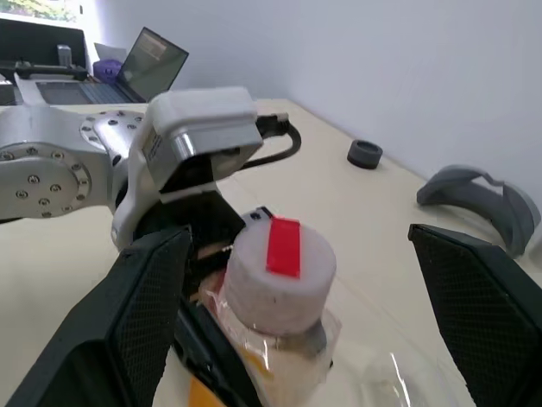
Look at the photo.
1. The spot at column 293, row 93 closer than 160cm to the lens? Write 1 for yes and 0 for no.
1
2. What distance separates the spot at column 443, row 245 from the camera?
8.7cm
3. If you stretched a string from the spot at column 114, row 170 straight to the spot at column 280, row 219, how long would it be?
10.8cm
4. The spot at column 296, row 238 is it farther from camera than the spot at column 122, row 152? Write 1 for yes and 0 for no.
0
